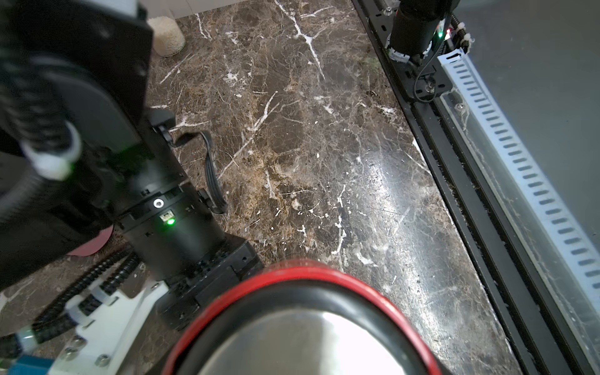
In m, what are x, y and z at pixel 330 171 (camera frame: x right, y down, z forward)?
(0.047, -0.021, 0.305)

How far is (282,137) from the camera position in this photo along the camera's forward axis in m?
0.333

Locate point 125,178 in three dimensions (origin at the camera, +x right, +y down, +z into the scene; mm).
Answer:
(-108, -5, 131)

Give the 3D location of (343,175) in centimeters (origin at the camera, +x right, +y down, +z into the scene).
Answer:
(6.5, -1.4, 30.0)

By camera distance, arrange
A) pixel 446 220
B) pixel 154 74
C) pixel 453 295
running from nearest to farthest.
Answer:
pixel 453 295
pixel 446 220
pixel 154 74

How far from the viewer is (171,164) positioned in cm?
15.1

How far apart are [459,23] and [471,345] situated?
1.466ft

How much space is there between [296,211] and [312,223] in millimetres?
28

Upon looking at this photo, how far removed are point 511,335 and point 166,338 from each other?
1.252 feet

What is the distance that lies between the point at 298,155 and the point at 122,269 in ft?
0.765

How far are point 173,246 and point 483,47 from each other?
51.3 centimetres

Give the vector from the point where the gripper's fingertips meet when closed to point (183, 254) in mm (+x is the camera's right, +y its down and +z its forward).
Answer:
(-80, -6, 52)

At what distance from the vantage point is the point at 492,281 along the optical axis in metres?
0.236

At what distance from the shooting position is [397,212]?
0.274 metres

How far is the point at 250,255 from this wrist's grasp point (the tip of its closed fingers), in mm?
65

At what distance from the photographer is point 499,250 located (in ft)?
0.808

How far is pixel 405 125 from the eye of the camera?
0.319 m

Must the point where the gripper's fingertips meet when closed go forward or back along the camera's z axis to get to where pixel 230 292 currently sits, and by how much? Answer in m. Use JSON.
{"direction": "back", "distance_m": 0.018}

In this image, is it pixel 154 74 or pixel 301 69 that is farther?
pixel 154 74

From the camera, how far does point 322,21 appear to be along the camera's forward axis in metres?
0.420

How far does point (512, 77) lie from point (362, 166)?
10.64 inches

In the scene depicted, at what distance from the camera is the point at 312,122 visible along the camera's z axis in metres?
0.338

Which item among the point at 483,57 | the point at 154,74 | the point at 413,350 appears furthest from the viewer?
the point at 154,74

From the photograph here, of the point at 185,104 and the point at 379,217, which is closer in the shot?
the point at 379,217

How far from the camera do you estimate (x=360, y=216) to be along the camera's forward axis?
277 millimetres

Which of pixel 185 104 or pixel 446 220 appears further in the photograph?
pixel 185 104

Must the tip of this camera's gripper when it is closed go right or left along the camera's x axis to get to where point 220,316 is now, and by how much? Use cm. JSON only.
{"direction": "left", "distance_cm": 2.6}
